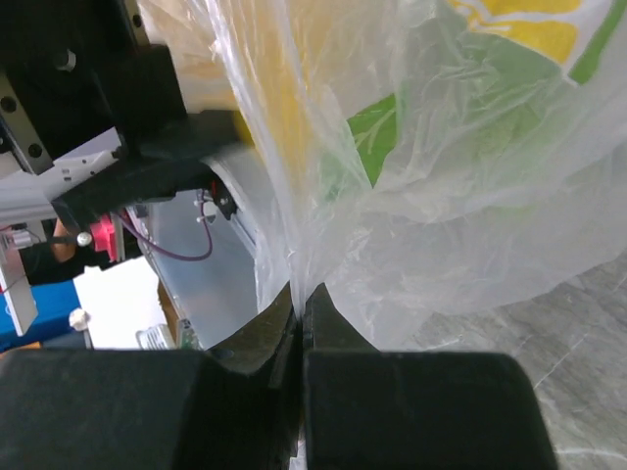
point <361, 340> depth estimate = 8cm
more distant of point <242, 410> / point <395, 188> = point <395, 188>
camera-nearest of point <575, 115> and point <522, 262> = point <575, 115>
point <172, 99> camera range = 22cm
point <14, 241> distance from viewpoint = 93cm
